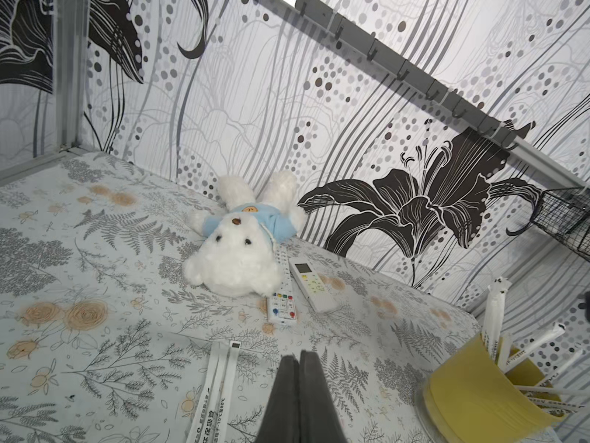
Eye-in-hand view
[request] Depth reading at the surface at (57, 155)? Reply in plain English.
[reply] That's 19.8 inches.
[request] Nearer to camera: the surface at (48, 404), or the surface at (358, 146)? Reply in plain English.
[reply] The surface at (48, 404), I think.
[request] the surface at (477, 117) further from lens than the surface at (338, 374)
[reply] yes
[request] Which one is more distant from the lens: the surface at (228, 74) or the surface at (325, 230)? Reply in plain English.
[reply] The surface at (325, 230) is further.
[request] Distance between the surface at (57, 155) and the surface at (338, 374) please
Reply in plain English.
[reply] Roughly 25.8 inches.
[request] Distance of the surface at (477, 117) relative to the surface at (325, 230)? Reply in plain English.
[reply] About 16.0 inches.
